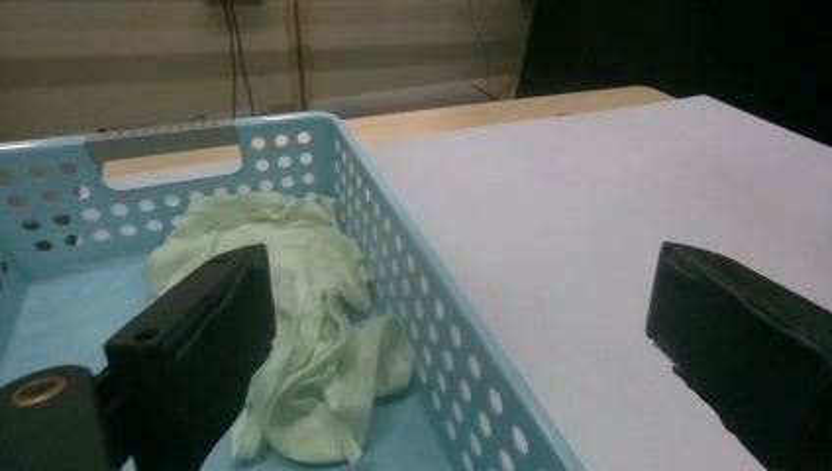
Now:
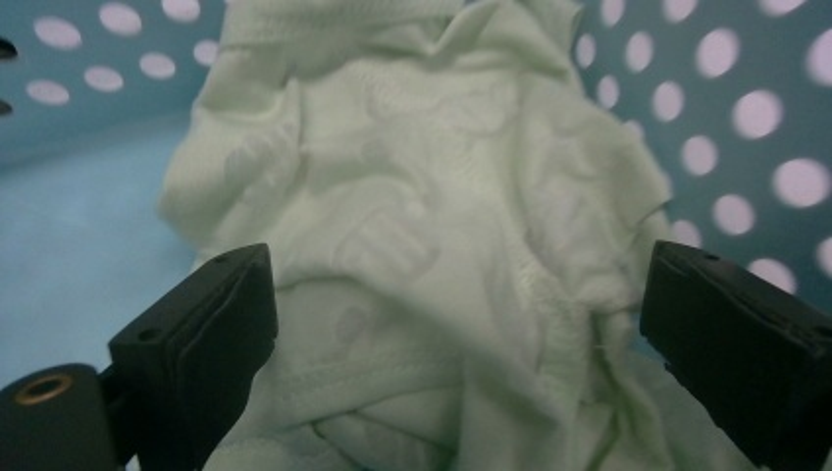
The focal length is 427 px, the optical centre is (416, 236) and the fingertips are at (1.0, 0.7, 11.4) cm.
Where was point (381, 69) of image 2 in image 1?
[255, 226]
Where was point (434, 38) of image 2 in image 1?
[277, 213]
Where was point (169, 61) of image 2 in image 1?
[160, 223]
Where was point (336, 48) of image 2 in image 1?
[235, 217]
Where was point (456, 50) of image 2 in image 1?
[290, 220]
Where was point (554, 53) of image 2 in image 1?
[328, 217]
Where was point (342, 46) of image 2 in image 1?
[238, 217]
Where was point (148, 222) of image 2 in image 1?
[132, 287]
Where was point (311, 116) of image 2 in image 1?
[219, 241]
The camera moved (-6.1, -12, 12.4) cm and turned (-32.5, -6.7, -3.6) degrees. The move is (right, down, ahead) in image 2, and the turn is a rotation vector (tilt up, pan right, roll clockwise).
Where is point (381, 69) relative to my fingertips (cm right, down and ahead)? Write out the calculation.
In image 1: (255, 226)
Lens distortion: small
With the camera's turn undone = (255, 226) rotated by (32.5, 6.7, 3.6) degrees = (294, -55)
Disparity in y = -55 - 69 = -124 px
Pixels from centre = -55 - 236 = -291 px
Depth = (focal length * move down - pixels from centre * move ahead) / disparity = (427 * (-12) - (-291) * 12.4) / (-124) = (-5124 - (-3608.4)) / (-124) = -1515.6 / (-124) = 12.2 cm
Right of the camera = (x - centre x) * depth / focal length = (381 - 416) * 12.2 / 427 = -1.0 cm
Down from the camera = (y - centre y) * depth / focal length = (69 - 236) * 12.2 / 427 = -4.8 cm
Offset = (right, down, depth) - fingertips = (-1.0, -4.8, 12.2) - (1.0, 0.7, 11.4) = (-2.0, -5.5, 0.8) cm
Between the fingers? no
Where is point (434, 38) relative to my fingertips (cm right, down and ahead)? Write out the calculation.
In image 1: (277, 213)
Lens distortion: small
With the camera's turn undone = (277, 213) rotated by (32.5, 6.7, 3.6) degrees = (317, -73)
Disparity in x = 317 - 434 = -117 px
Pixels from centre = 317 - 416 = -99 px
Depth = (focal length * move right - pixels from centre * move ahead) / disparity = (427 * (-6.1) - (-99) * 12.4) / (-117) = (-2604.7 - (-1227.6)) / (-117) = -1377.1 / (-117) = 11.8 cm
Right of the camera = (x - centre x) * depth / focal length = (434 - 416) * 11.8 / 427 = 0.5 cm
Down from the camera = (y - centre y) * depth / focal length = (38 - 236) * 11.8 / 427 = -5.5 cm
Offset = (right, down, depth) - fingertips = (0.5, -5.5, 11.8) - (1.0, 0.7, 11.4) = (-0.5, -6.2, 0.4) cm
Between the fingers? no
